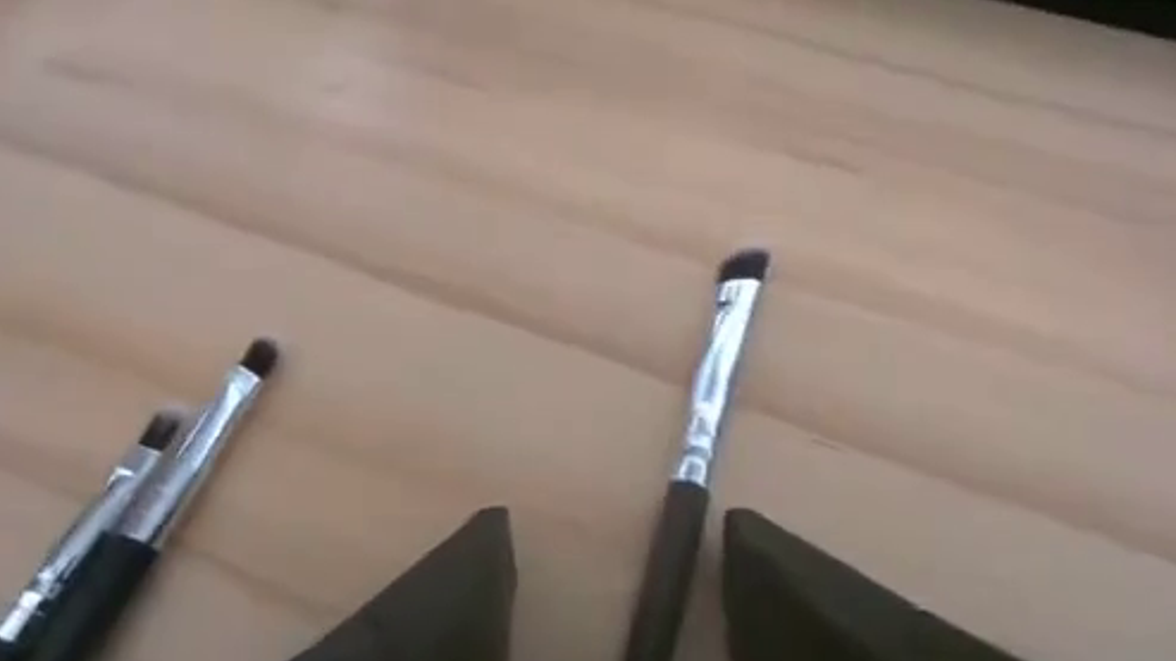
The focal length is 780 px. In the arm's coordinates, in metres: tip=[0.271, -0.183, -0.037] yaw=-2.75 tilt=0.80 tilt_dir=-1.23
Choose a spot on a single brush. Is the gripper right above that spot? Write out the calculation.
Single brush: pixel (697, 435)
Where the gripper would land: (621, 547)
Error right in the picture: about 0.007 m
Error up in the picture: about 0.010 m
Picture right, in the arm's axes = (cos(yaw), sin(yaw)) = (cos(-2.75), sin(-2.75)) = (-0.924, -0.382)
Picture up, in the arm's axes = (-sin(yaw), cos(yaw)) = (0.382, -0.924)
Move = error right * picture right + error up * picture up = 0.007 * (-0.924, -0.382) + 0.010 * (0.382, -0.924) = (-0.003, -0.012) m
Goal = tip + move = (0.271, -0.183) + (-0.003, -0.012) = (0.268, -0.195) m
Distance to move = sqrt((-0.003)^2 + (-0.012)^2) = 0.012 m
Lined up (within 0.02 m)? 0.012 < 0.02, so yes
